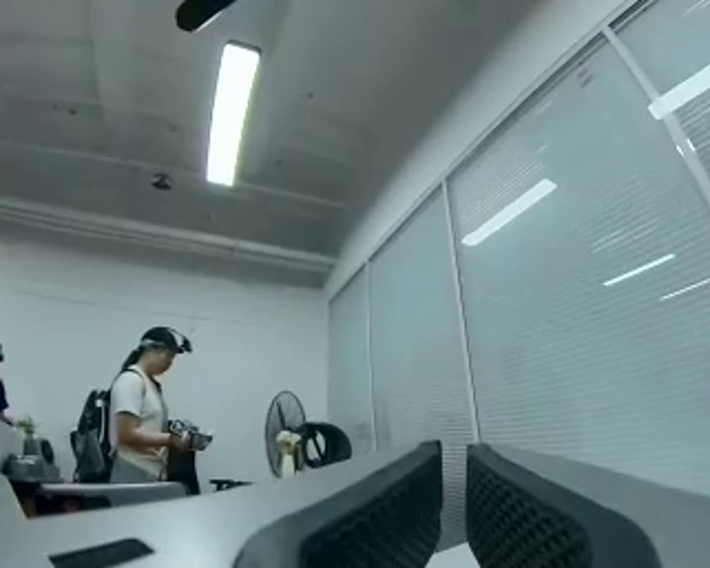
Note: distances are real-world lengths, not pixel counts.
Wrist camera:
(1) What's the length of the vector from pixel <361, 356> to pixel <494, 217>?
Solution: 6.4 feet
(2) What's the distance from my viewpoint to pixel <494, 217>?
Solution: 5.2 feet
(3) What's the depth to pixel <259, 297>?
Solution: 14.9 feet
